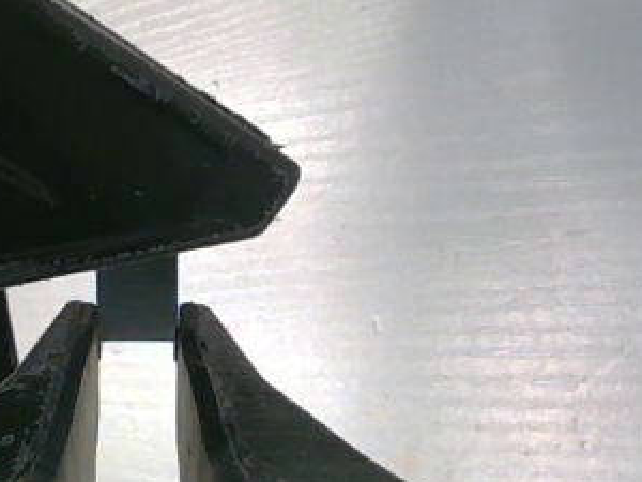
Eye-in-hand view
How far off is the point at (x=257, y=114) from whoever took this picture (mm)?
220 mm.
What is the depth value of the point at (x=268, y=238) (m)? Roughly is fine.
0.23 m.
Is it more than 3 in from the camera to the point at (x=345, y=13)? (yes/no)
Yes.
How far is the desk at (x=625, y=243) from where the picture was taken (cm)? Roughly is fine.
17 cm.
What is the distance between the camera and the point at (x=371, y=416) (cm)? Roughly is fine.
21 cm.
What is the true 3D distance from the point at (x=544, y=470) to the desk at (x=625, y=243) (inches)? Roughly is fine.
2 in.
